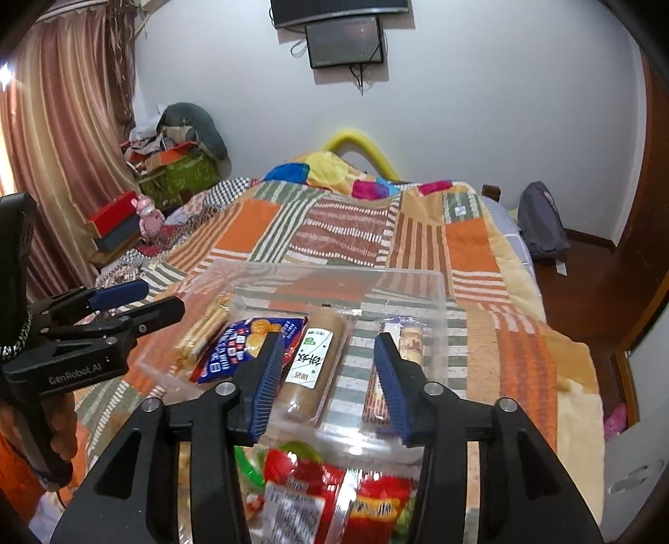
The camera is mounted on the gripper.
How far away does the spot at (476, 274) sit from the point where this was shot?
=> roughly 39.7cm
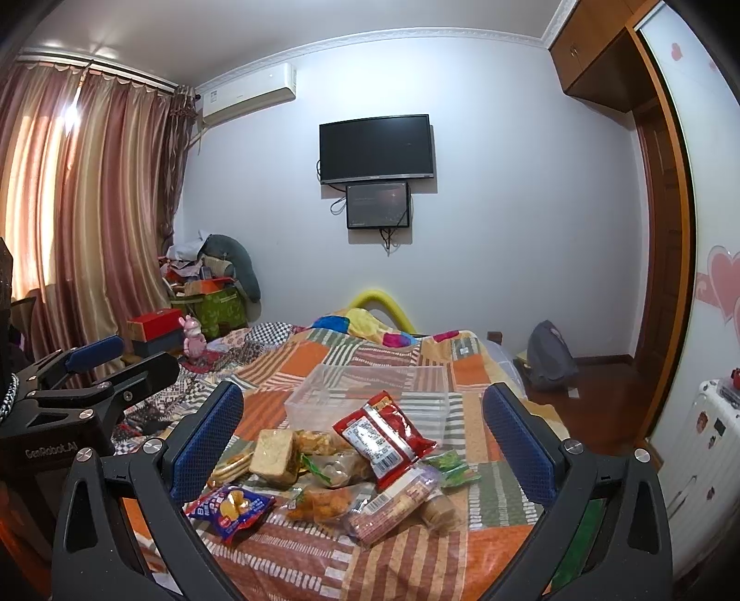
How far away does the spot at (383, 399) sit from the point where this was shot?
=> roughly 38.9cm
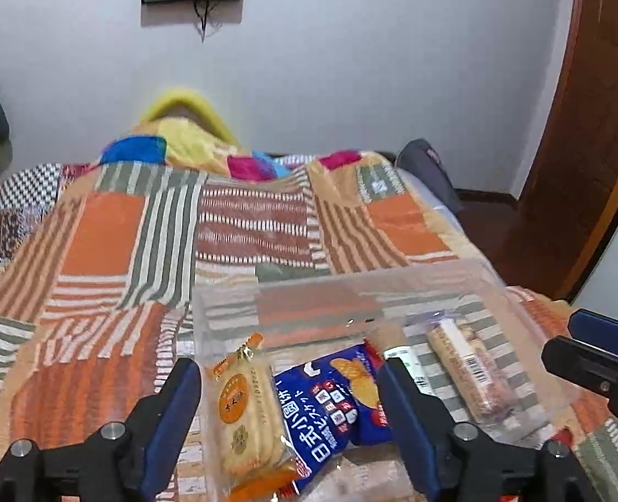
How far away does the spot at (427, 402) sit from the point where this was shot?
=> roughly 8.6cm
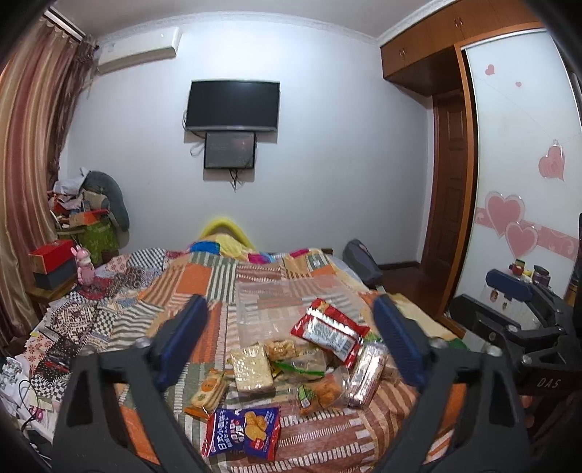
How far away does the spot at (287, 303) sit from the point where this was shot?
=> roughly 56.9cm
